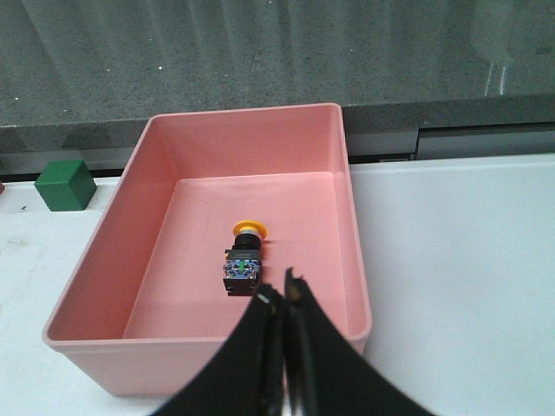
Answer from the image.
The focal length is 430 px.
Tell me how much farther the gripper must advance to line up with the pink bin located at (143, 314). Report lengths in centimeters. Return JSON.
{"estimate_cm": 26.9}

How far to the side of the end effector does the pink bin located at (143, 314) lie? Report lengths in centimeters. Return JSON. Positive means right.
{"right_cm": -13.9}

